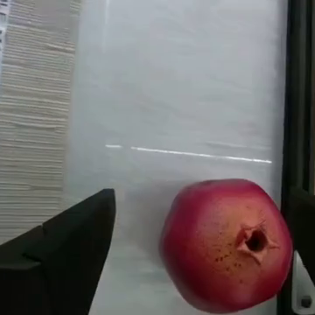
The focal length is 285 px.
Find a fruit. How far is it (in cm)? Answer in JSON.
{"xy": [225, 245], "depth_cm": 15.5}
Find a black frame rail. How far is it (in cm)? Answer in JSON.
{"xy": [300, 131], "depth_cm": 25.2}
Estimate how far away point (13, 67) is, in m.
0.20
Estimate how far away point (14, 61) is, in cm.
19.7
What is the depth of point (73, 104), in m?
0.21
